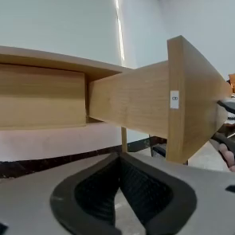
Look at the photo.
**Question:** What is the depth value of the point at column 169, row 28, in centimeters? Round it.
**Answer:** 168 centimeters

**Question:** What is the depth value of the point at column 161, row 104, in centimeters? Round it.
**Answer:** 12 centimeters

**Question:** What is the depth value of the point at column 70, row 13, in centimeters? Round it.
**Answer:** 86 centimeters

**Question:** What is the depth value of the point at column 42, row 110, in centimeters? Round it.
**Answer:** 20 centimeters

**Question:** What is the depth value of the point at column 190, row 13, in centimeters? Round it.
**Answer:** 135 centimeters

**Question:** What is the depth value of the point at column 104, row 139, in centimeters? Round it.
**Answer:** 88 centimeters

